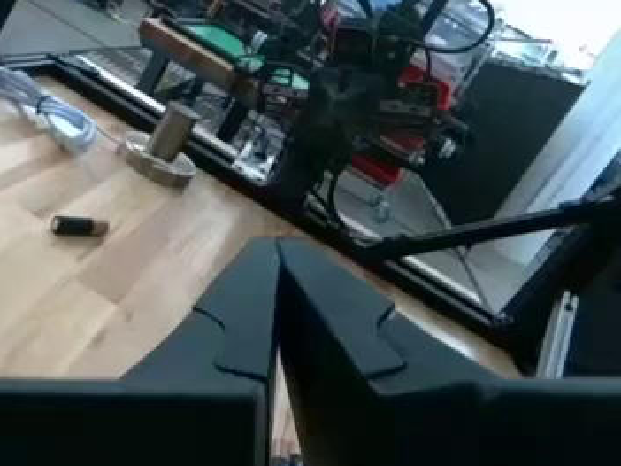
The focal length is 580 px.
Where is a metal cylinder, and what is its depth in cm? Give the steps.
Pixel: (179, 117)
Endpoints: (157, 159), (186, 106)
Size in the image = sqrt((186 - 157)^2 + (159 - 106)^2) = 60 px
Physical size: about 7.1 cm
Distance = focal length * physical size / size in the image = 580 * 7.1 / 60 = 68.6 cm
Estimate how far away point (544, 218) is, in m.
0.710
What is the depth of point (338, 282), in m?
0.083
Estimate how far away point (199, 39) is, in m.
1.966
